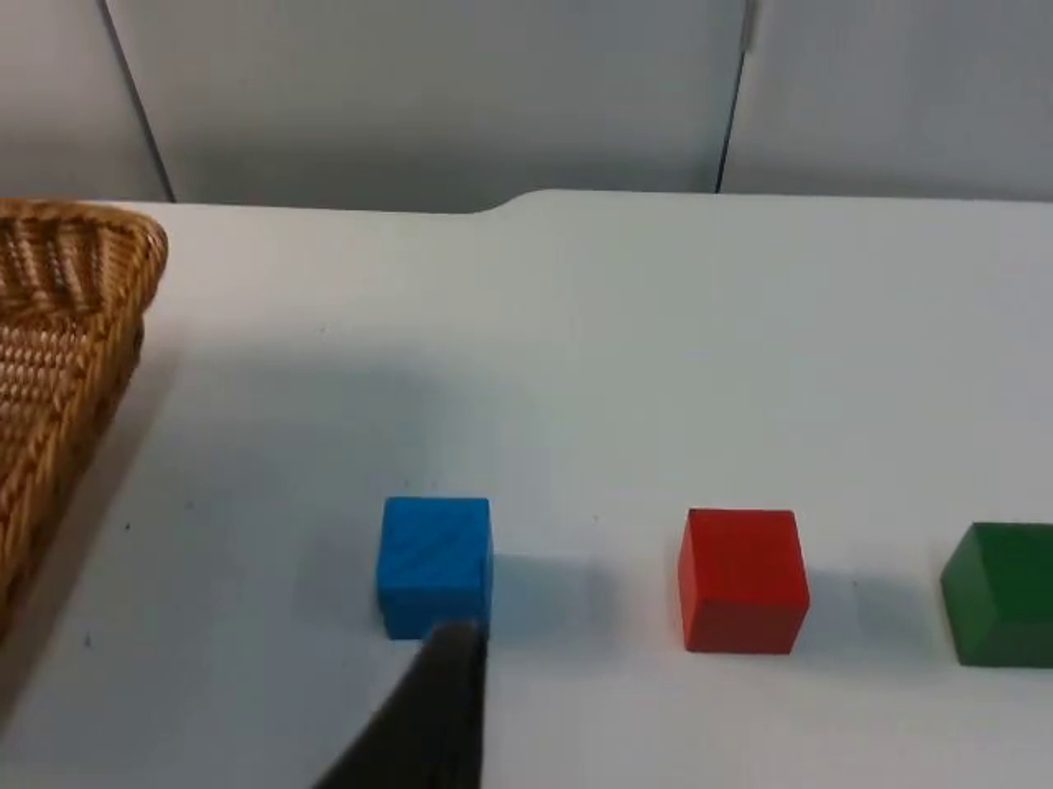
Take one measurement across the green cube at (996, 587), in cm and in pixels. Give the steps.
Actual size ≈ 6.3 cm
Edge pixels: (996, 523), (996, 666)
Apparent size = 666 - 523 = 143 px
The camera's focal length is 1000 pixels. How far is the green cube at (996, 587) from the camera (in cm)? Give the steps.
Distance = focal length · actual size / apparent size = 1000 · 6.3 / 143 = 44.1 cm
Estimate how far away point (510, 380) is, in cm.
56.0
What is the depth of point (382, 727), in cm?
9.0
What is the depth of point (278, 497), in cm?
50.9
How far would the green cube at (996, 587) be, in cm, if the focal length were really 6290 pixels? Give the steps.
Distance = focal length · actual size / apparent size = 6290 · 6.3 / 143 = 277.1 cm
